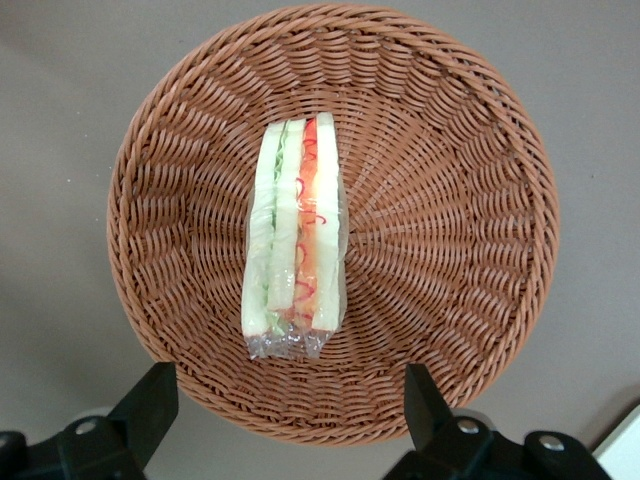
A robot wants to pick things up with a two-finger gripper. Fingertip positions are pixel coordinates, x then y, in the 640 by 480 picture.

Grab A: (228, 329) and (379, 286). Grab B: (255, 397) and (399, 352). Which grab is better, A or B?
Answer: A

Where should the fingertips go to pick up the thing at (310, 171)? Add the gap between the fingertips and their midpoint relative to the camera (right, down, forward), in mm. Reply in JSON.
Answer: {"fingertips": [[227, 257], [353, 326]], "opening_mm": 77, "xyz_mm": [-17, 25, 207]}

